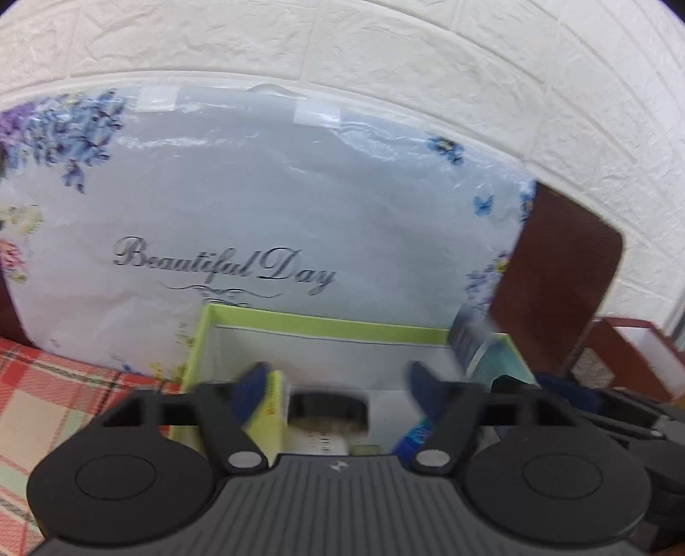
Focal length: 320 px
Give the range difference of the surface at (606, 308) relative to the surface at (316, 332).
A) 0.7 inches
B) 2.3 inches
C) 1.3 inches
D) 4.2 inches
D

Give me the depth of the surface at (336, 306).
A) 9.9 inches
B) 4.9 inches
A

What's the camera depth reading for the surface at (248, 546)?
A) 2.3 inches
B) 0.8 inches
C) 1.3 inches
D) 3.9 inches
C

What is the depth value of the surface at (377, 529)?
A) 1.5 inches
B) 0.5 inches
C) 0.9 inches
A

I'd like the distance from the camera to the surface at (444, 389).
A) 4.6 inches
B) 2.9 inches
A

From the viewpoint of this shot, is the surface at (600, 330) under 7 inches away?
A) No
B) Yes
A

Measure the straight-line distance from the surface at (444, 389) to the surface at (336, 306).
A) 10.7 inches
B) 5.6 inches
B

